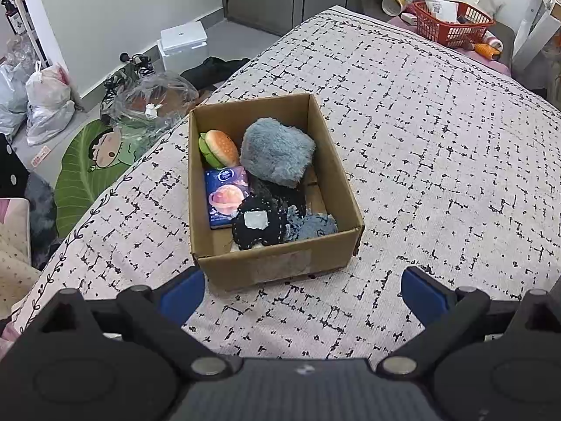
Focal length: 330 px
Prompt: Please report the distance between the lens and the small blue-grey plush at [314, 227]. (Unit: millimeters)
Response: That's 358 mm.

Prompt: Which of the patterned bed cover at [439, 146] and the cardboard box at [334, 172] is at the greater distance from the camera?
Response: The patterned bed cover lies farther out.

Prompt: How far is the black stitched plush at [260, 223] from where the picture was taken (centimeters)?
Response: Close to 33.9 cm.

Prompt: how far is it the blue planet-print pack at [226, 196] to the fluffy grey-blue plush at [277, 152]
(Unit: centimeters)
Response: About 8.4 cm apart.

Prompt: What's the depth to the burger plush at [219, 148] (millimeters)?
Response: Estimated at 385 mm.

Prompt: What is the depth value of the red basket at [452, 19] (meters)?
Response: 0.676 m or so.

